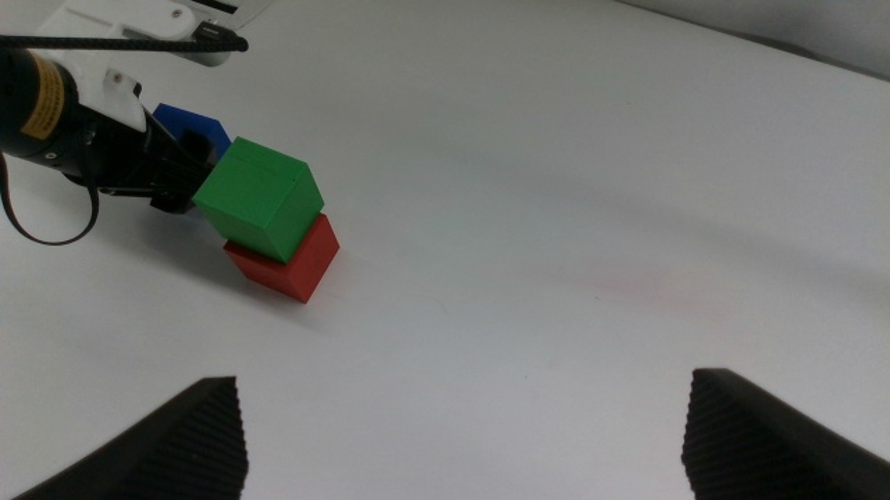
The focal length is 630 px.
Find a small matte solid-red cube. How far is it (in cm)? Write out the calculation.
Location: (292, 278)
Edge pixels: (247, 277), (336, 251)
Apparent size = √((336 − 247)² + (277 − 251)²) = 93 px
Actual size ≈ 6.6 cm
Distance from the camera = focal length × actual size ÷ apparent size = 630 × 6.6 ÷ 93 = 44.7 cm
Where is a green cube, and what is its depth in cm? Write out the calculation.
Location: (257, 199)
Edge pixels: (215, 168), (309, 228)
Apparent size = √((309 − 215)² + (228 − 168)²) = 112 px
Actual size ≈ 6.9 cm
Distance from the camera = focal length × actual size ÷ apparent size = 630 × 6.9 ÷ 112 = 38.8 cm
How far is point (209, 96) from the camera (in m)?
0.540
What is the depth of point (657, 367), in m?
0.415
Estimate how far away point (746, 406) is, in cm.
9.7
